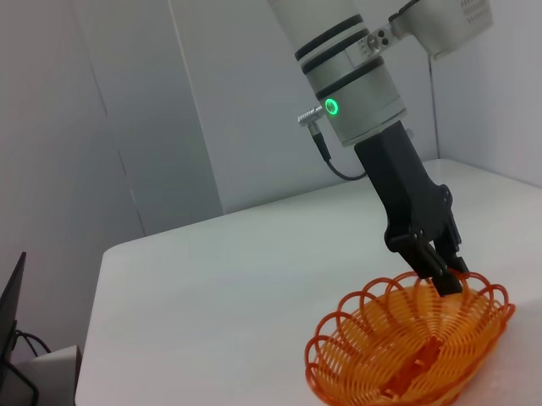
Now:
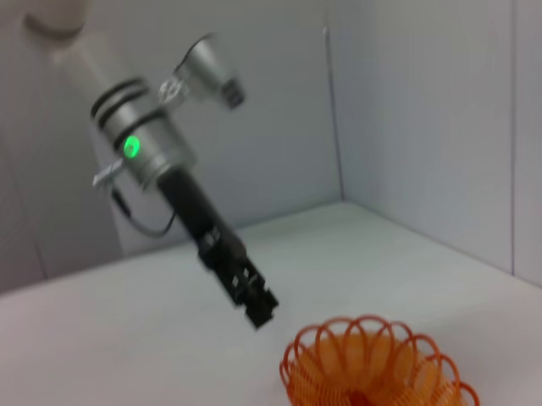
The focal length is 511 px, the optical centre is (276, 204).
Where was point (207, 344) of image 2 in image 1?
[316, 287]
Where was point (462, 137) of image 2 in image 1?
out of view
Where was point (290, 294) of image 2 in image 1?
hidden
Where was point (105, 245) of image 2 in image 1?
[200, 208]
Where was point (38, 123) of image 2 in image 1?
[140, 91]
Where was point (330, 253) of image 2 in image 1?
hidden
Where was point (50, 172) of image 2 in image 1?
[151, 138]
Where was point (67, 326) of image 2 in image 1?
[181, 270]
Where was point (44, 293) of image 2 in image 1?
[156, 244]
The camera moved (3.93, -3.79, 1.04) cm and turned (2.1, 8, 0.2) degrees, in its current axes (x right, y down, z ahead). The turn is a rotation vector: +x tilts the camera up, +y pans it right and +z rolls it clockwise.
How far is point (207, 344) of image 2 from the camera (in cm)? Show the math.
Same point in image 1: (316, 287)
Lens distortion: small
Without the rotation = (316, 287) rotated by (-2.1, -8, -0.2) degrees = (245, 306)
Disparity in x = 245 - 207 = 38 px
Pixels from centre = 245 - 276 = -31 px
Depth = (focal length · move right - pixels from centre · move ahead) / disparity = (511 · 3.93 - (-31) · 1.04) / 38 = (2008.23 - (-32.24)) / 38 = 2040.47 / 38 = 53.7 cm
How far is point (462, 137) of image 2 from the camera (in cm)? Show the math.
Same point in image 1: out of view, so can't triangulate
Depth by eye ≈ 58.9 cm
